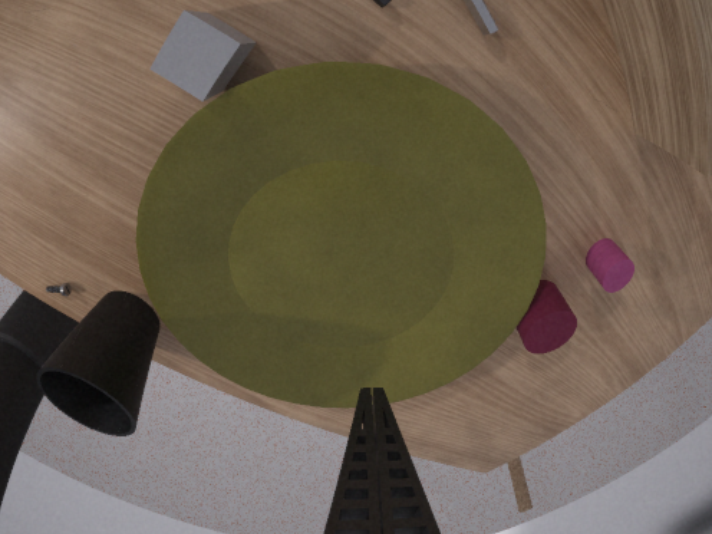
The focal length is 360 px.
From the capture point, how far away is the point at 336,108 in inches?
5.45

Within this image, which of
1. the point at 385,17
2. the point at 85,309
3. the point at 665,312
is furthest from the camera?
the point at 665,312

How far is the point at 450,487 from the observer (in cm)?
227.5

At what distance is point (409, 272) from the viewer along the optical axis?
201 millimetres

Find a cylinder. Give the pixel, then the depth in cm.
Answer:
(547,320), 19.3 cm

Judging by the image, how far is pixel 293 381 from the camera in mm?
239

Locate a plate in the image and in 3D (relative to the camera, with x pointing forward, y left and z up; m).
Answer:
[340, 234], at (0.186, 0.008, 0.017)

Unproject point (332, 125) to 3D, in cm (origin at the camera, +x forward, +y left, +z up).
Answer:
(14.6, 1.0, 6.0)

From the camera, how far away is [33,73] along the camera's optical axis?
120 millimetres

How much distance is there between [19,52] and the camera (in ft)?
0.360

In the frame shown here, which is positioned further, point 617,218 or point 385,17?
point 617,218

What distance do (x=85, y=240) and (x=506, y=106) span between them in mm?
249

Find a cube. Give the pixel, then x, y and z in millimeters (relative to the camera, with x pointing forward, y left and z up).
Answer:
[201,53], at (110, 56, 80)

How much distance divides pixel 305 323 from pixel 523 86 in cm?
18.2

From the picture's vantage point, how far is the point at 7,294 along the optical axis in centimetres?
110.4

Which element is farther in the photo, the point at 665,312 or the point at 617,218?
the point at 665,312

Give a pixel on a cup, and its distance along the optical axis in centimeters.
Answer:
[104,363], 15.8 centimeters

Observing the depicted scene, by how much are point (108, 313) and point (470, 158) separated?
0.719 ft

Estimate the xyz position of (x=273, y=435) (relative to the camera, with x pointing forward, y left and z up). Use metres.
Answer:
(1.702, 0.424, -0.872)

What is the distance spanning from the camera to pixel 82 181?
6.34 inches

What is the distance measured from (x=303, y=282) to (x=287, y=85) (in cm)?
11.0

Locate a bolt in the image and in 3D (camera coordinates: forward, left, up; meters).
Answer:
(62, 287), at (0.195, 0.205, -0.011)
